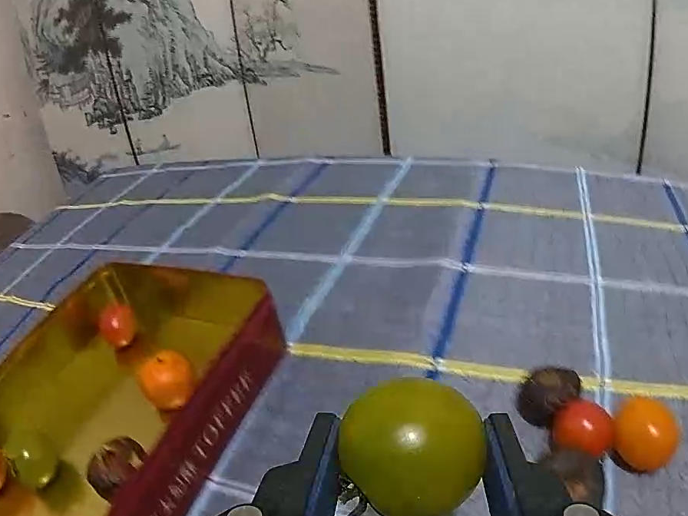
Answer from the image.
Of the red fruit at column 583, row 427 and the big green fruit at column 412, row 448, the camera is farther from the red fruit.
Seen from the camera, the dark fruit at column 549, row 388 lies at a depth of 24 centimetres.
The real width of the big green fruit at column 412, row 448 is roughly 3 centimetres.
